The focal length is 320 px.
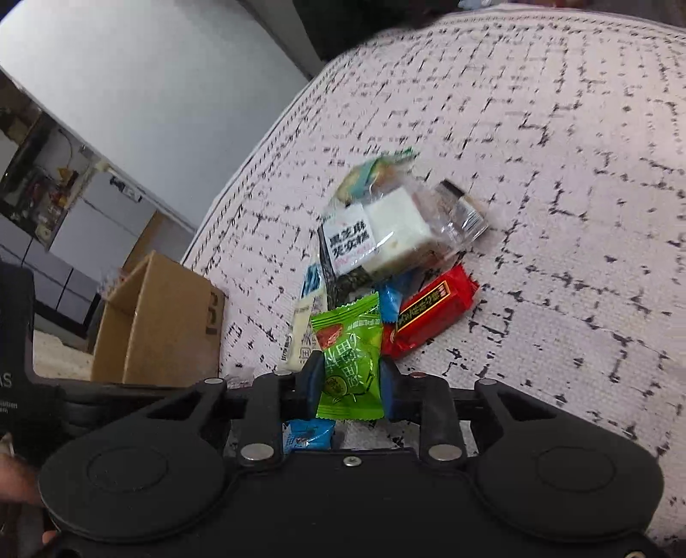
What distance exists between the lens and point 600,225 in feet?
0.463

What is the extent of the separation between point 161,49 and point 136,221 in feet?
5.208

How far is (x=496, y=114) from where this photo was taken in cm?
22.9

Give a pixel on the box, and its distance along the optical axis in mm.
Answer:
(163,322), 255 mm

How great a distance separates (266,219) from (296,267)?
0.104 metres

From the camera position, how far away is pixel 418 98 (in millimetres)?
300

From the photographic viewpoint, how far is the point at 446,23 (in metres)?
0.346

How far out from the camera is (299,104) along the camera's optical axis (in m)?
0.462

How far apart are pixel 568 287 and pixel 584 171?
0.283 ft

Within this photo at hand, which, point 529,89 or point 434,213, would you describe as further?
point 529,89

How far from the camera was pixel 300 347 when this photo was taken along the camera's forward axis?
0.203 m

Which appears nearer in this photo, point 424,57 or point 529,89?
point 529,89

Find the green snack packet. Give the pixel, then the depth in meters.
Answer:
(350, 356), 0.134 meters

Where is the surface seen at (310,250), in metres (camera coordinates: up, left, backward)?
(0.029, 0.038, -0.292)

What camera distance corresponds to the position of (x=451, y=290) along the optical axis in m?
0.167

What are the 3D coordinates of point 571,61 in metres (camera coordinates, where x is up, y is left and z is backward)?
(0.218, -0.217, -0.201)

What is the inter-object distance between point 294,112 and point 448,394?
1.629ft

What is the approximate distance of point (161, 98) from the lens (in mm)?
1004

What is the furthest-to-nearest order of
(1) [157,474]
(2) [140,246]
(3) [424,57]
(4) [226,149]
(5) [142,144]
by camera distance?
1. (2) [140,246]
2. (4) [226,149]
3. (5) [142,144]
4. (3) [424,57]
5. (1) [157,474]
